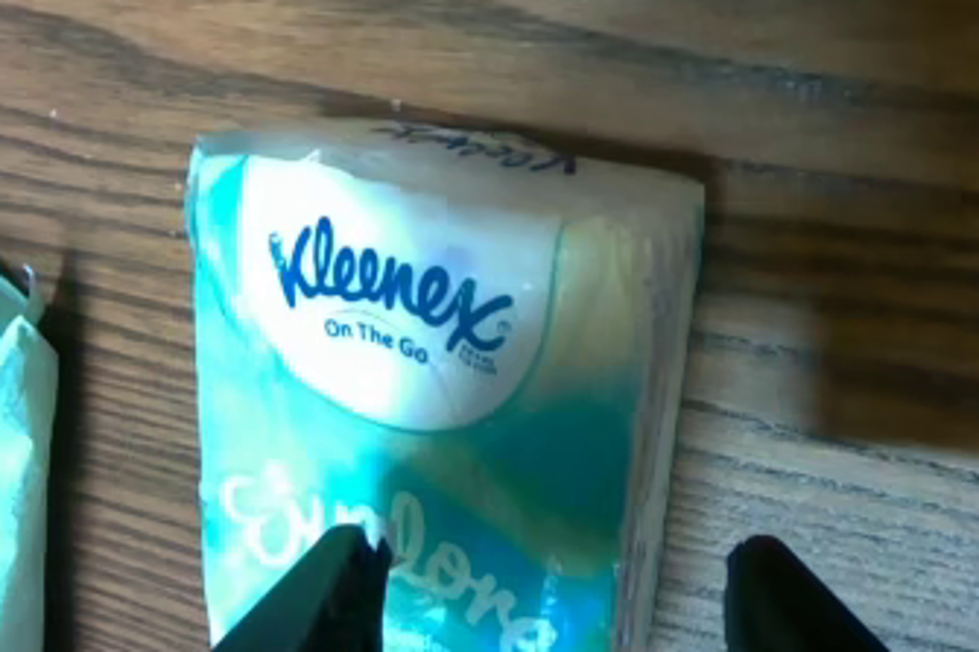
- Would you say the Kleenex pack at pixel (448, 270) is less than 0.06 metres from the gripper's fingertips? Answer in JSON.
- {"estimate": true}
